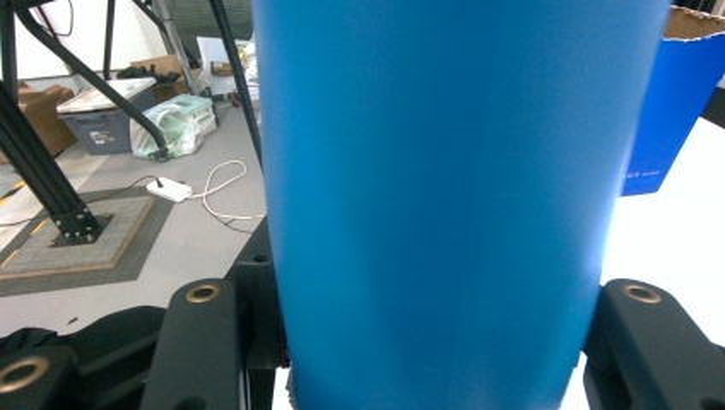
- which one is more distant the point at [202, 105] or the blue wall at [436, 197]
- the point at [202, 105]
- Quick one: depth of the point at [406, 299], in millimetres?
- approximately 54 mm
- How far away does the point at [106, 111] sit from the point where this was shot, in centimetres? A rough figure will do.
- approximately 231 cm
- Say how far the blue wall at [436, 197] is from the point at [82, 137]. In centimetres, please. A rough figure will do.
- approximately 303 cm
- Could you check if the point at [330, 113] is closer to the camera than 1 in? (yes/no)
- no
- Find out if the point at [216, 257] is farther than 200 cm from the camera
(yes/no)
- no
